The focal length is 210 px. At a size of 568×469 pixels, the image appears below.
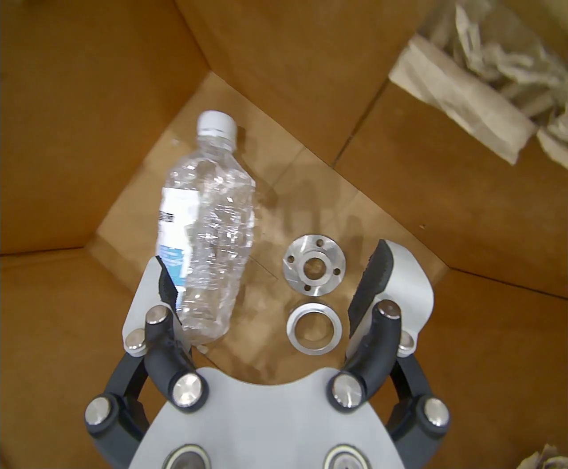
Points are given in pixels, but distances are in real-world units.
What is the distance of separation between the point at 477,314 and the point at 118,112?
0.30 metres

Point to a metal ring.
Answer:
(315,327)

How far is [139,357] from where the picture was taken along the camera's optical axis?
7.4 centimetres

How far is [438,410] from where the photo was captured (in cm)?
6.5

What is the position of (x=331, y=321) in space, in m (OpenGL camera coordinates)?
(0.051, -0.083, -0.203)

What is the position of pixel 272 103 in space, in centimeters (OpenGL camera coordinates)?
(-0.4, 10.5, -17.0)

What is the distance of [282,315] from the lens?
21.3cm

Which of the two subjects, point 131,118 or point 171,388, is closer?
point 171,388

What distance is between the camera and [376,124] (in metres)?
0.10

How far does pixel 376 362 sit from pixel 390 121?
3.88 inches

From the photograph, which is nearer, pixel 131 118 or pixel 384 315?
pixel 384 315

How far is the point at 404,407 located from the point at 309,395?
0.114 feet

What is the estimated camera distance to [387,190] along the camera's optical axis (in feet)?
0.52

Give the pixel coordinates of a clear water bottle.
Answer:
[205,240]

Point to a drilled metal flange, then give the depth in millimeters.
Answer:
(315,265), 206 millimeters

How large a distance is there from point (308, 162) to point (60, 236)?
0.775 feet

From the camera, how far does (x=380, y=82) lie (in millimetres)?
80

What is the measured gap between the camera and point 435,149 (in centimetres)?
8.9

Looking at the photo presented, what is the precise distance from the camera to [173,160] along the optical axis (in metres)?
0.21

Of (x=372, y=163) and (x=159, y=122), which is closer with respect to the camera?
(x=372, y=163)
